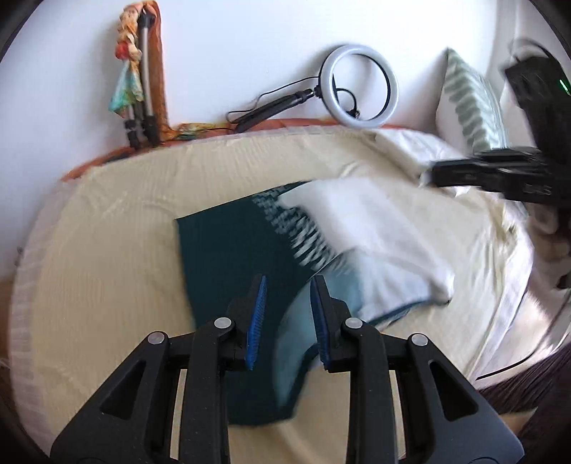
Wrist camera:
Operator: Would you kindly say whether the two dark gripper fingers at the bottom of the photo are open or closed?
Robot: Open, spread apart
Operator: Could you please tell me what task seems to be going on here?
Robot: Handling or folding cloth
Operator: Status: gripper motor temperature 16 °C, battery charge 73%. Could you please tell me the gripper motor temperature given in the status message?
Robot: The gripper motor temperature is 16 °C.
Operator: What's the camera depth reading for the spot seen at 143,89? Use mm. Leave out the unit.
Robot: 295
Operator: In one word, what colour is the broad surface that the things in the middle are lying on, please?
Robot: Beige
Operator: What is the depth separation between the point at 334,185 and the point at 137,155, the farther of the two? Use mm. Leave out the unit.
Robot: 87
